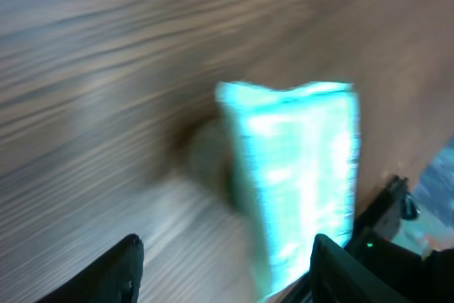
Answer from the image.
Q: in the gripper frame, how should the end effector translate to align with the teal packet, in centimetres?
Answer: 3.5 centimetres right; 2.4 centimetres up.
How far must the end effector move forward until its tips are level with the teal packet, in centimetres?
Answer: Roughly 5.1 centimetres.
